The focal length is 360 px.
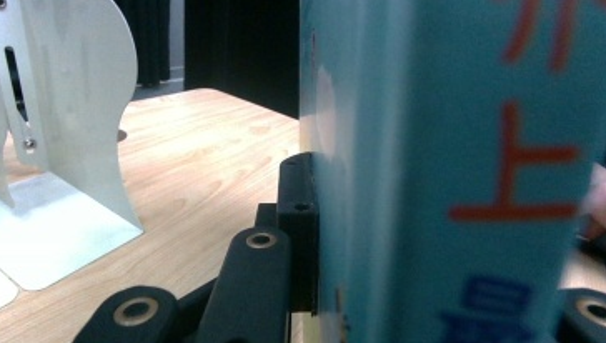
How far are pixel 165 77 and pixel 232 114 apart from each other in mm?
2091

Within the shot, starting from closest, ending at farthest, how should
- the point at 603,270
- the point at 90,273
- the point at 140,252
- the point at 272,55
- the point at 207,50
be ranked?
the point at 90,273 < the point at 140,252 < the point at 603,270 < the point at 272,55 < the point at 207,50

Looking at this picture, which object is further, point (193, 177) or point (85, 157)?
point (193, 177)

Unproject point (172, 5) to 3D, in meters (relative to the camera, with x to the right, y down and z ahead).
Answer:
(-0.825, -1.045, 2.249)

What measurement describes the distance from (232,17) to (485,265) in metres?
1.46

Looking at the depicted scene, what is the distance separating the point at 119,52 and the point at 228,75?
1.21m

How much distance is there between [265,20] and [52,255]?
119.3cm

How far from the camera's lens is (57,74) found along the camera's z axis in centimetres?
27.8

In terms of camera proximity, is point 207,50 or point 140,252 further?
point 207,50

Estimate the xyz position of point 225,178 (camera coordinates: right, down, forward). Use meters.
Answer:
(-0.082, 0.008, 0.379)

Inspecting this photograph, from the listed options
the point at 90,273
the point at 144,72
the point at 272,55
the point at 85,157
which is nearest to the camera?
the point at 90,273

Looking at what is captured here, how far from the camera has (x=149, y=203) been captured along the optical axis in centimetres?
32.0

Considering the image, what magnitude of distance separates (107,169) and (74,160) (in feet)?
0.16

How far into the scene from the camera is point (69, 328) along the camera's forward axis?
205mm

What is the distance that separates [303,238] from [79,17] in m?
0.24

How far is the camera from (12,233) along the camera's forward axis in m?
0.26

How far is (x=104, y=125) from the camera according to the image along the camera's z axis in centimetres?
26.7

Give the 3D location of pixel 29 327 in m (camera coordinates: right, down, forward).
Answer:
(-0.157, 0.089, 0.202)

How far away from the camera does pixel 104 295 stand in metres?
0.23

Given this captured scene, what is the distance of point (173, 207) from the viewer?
32.3cm

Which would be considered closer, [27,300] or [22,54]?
[27,300]

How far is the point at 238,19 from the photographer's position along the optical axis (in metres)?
1.34

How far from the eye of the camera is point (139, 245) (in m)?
0.27
